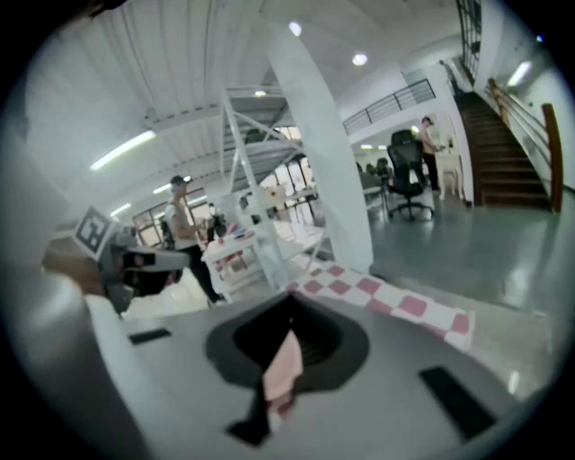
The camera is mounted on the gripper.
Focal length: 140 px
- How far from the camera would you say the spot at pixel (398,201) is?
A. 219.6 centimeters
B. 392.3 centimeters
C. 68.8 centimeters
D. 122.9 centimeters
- A. 219.6 centimeters
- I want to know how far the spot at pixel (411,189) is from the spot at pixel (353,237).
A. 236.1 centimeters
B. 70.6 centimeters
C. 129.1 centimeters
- C. 129.1 centimeters
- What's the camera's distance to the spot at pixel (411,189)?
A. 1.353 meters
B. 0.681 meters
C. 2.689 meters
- A. 1.353 meters
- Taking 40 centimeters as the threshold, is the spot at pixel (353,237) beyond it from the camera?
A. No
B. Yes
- B. Yes
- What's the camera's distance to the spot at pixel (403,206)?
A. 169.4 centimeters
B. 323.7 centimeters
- A. 169.4 centimeters
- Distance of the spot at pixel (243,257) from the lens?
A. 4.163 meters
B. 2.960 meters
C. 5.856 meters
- B. 2.960 meters
